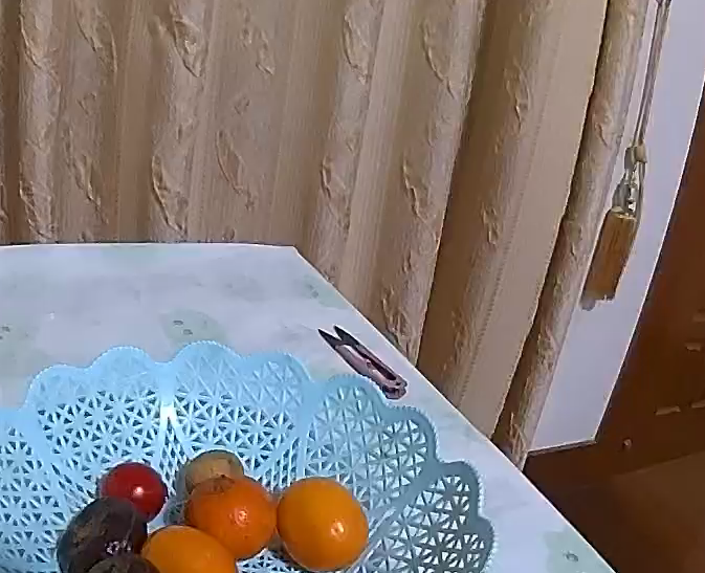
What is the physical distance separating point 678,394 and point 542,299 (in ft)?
3.03

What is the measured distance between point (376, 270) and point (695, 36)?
0.91m

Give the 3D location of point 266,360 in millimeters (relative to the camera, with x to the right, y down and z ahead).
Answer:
(-44, 37, 323)

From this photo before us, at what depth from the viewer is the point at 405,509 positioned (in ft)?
0.88

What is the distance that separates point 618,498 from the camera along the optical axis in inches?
64.22

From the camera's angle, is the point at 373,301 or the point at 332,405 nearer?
the point at 332,405

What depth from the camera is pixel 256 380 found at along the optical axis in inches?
12.63

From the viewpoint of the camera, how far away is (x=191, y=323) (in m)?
0.47

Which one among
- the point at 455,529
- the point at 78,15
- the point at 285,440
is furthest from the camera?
the point at 78,15

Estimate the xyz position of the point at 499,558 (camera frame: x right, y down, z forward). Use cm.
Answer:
(7.3, 12.9, 28.5)

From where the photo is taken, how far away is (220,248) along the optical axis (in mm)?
608

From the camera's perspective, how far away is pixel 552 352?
105.3cm

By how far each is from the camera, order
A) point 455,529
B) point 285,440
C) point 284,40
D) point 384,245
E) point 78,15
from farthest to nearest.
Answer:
point 384,245 > point 284,40 > point 78,15 > point 285,440 > point 455,529

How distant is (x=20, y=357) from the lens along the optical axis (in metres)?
0.38

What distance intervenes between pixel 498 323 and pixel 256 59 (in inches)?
21.18

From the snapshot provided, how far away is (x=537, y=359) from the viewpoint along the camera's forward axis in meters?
1.05

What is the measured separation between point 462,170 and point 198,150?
0.41 metres

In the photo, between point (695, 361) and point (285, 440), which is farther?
point (695, 361)

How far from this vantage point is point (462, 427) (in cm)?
39.6

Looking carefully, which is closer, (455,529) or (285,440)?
(455,529)

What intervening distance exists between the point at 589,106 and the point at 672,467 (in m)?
1.39

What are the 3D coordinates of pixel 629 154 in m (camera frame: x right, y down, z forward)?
(0.548, -0.281, 1.190)

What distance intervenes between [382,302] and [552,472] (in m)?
0.84
